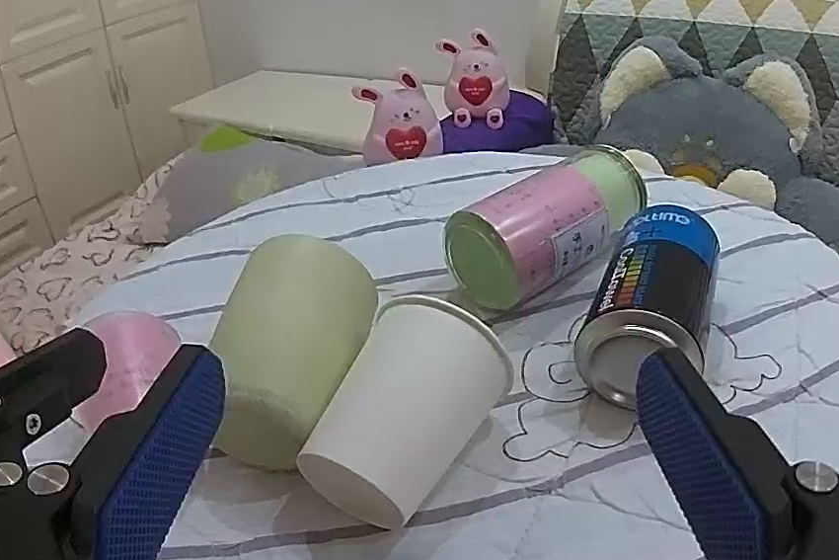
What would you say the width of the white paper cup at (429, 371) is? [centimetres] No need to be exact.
About 6 centimeters, judging by the image.
